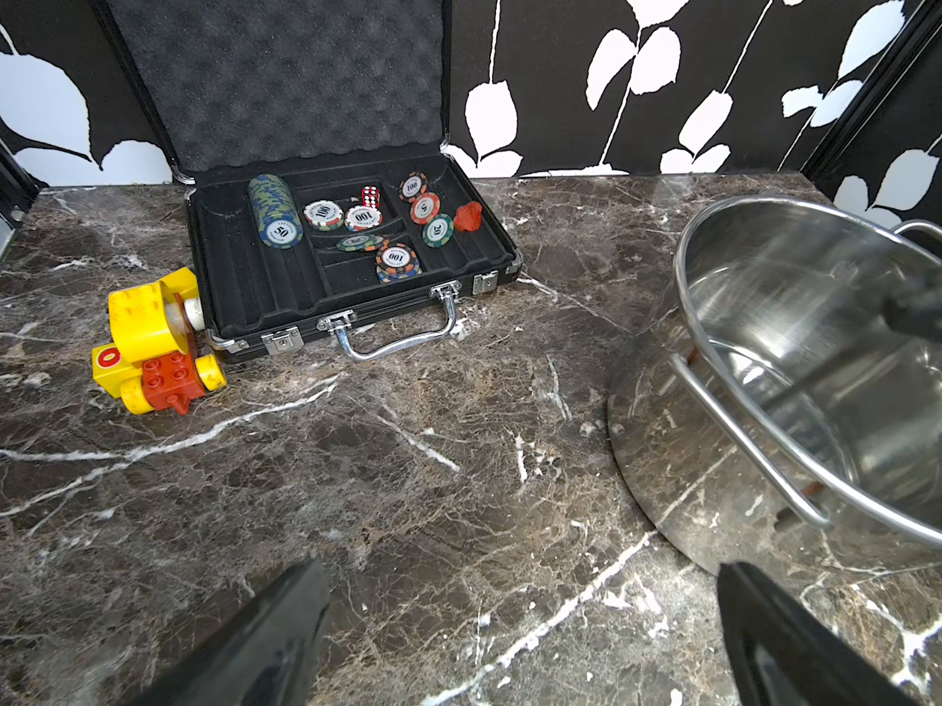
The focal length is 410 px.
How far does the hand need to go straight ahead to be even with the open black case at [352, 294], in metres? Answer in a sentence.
Moving straight along its axis, the tool tip reaches the level of the open black case at [352, 294] after 0.284 m.
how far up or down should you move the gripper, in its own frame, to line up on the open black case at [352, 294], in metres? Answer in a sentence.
The gripper's vertical error to the open black case at [352, 294], expressed in its own frame, is 0.034 m down.
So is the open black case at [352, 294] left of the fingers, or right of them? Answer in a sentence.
Horizontally, the open black case at [352, 294] is offset from the gripper to the left.
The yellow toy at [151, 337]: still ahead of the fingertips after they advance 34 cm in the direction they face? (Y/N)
N.
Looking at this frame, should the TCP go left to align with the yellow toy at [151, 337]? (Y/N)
Y.
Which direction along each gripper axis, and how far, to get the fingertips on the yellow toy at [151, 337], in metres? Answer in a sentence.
Measured from the fingertips in the gripper frame, the yellow toy at [151, 337] lies 0.261 m left, 0.034 m down and 0.199 m forward.
